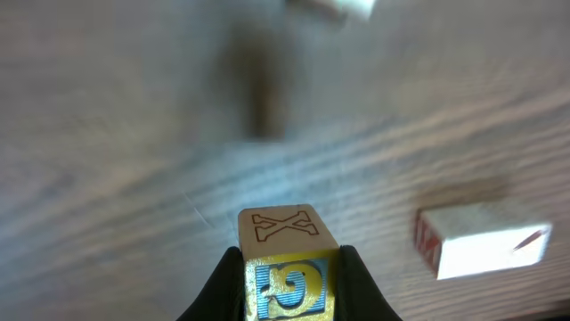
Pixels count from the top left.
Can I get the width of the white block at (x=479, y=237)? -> 40 mm
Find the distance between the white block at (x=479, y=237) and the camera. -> 158 mm
